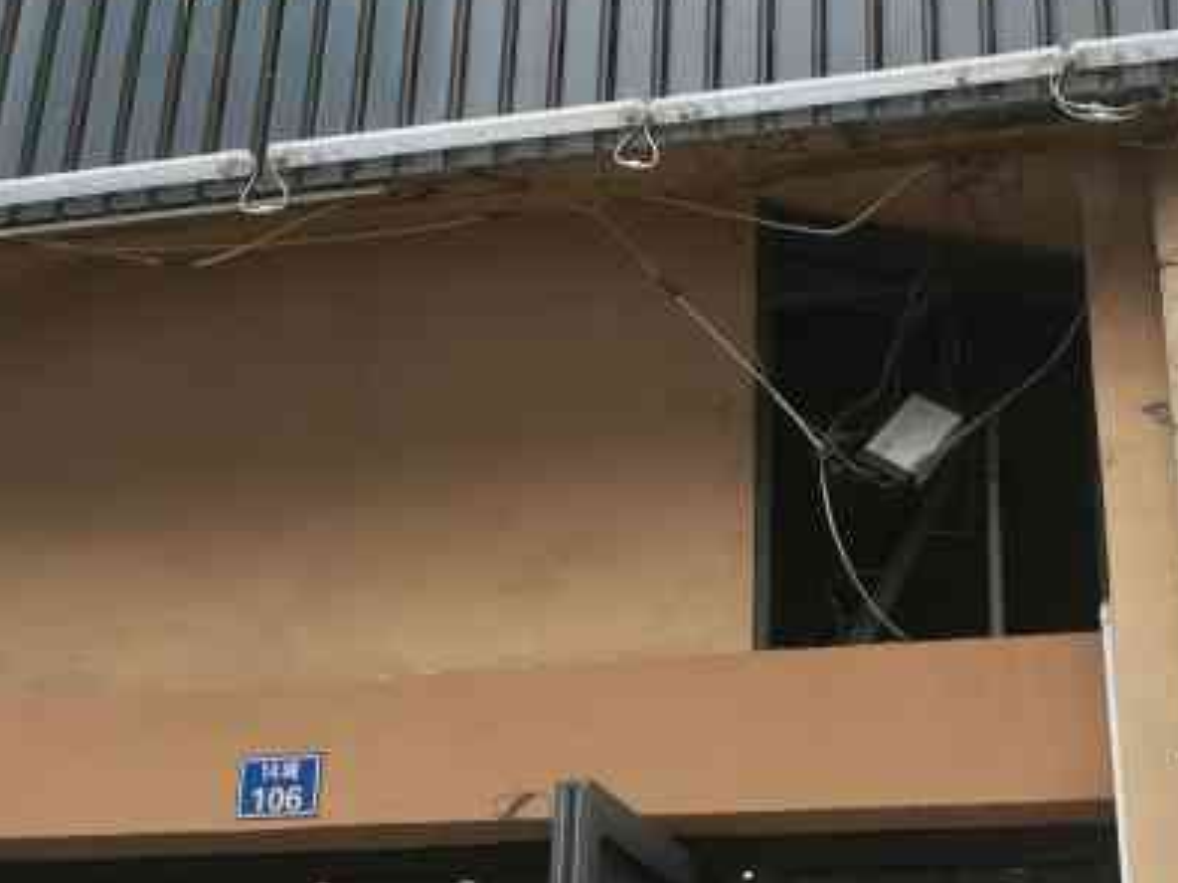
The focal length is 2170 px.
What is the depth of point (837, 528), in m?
3.67
